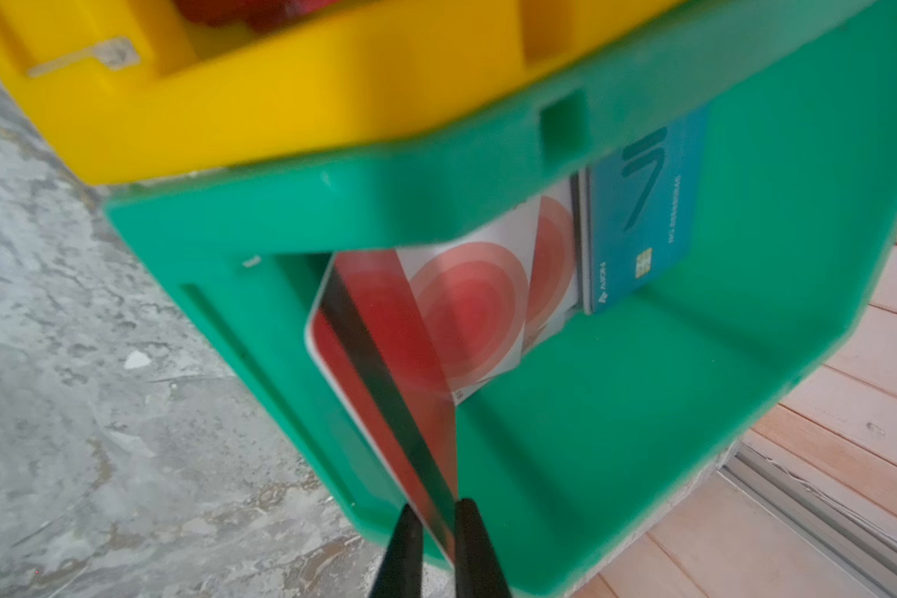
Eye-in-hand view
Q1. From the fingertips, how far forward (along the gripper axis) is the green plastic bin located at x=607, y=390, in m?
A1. roughly 0.048 m

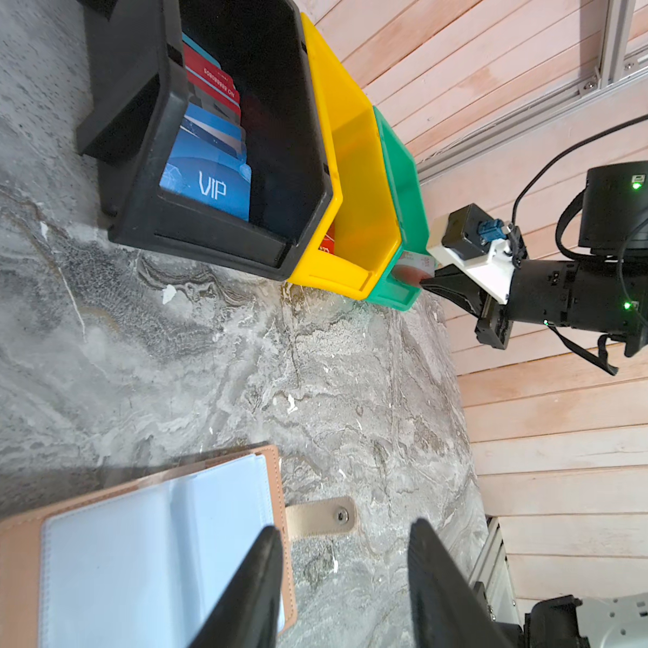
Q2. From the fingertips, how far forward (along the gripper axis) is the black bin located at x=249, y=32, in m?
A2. roughly 0.272 m

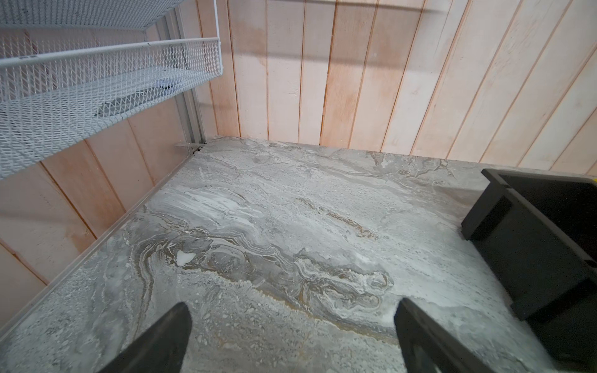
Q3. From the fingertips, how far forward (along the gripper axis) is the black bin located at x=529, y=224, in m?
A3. roughly 0.095 m

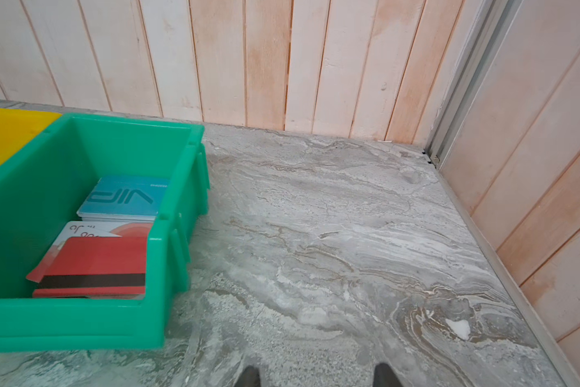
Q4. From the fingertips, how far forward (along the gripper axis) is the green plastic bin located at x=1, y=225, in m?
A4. roughly 0.099 m

